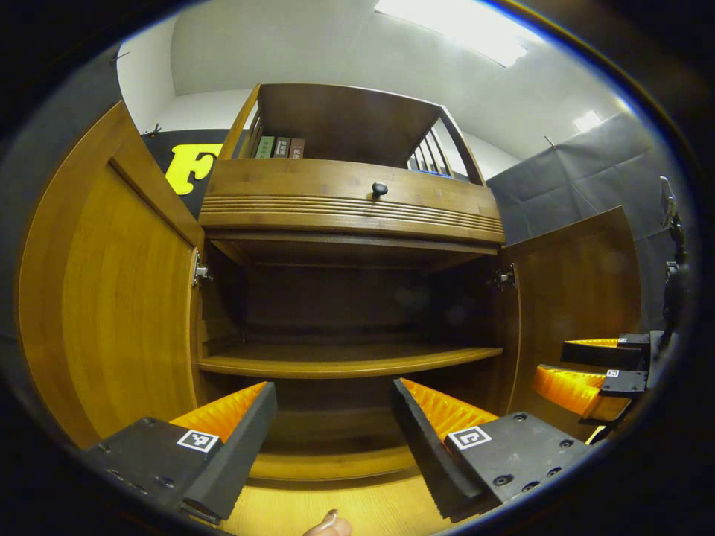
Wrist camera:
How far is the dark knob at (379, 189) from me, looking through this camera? approx. 365mm
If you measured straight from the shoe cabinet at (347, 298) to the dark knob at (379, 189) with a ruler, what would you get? approx. 394mm
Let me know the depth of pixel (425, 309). approx. 708mm
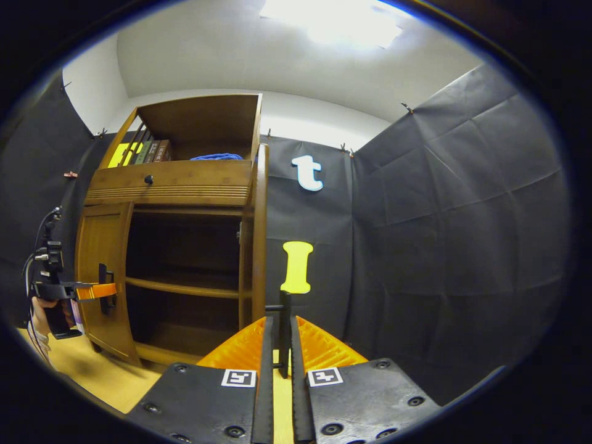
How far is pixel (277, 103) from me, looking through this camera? approx. 1742mm
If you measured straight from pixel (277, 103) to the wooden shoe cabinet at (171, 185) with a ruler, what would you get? approx. 1858mm
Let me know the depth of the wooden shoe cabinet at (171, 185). approx. 434mm
